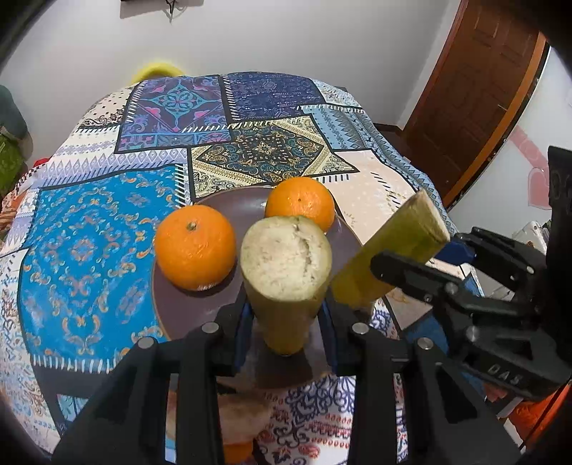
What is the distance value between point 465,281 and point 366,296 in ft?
0.797

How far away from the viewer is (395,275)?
0.106 m

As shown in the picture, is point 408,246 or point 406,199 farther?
point 406,199

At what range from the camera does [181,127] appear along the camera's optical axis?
0.320 m

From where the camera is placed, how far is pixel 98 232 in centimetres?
17.5

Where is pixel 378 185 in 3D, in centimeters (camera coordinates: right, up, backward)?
(13.9, 6.9, -30.9)

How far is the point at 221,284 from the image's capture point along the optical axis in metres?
0.182

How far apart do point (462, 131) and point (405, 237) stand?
1928mm

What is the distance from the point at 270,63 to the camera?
0.997 metres

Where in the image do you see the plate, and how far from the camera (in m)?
(186, 315), 0.155 m

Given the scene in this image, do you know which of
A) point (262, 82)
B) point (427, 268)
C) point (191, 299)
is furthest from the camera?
point (262, 82)

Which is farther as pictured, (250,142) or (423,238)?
(250,142)

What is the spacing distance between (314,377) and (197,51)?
50.72 inches

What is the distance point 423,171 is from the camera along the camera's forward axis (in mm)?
1696

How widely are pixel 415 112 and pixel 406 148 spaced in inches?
15.23

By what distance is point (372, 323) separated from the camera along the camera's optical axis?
0.188 metres

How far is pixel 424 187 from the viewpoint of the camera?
341 mm

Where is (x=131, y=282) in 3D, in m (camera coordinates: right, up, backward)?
(-0.138, -0.046, -0.156)
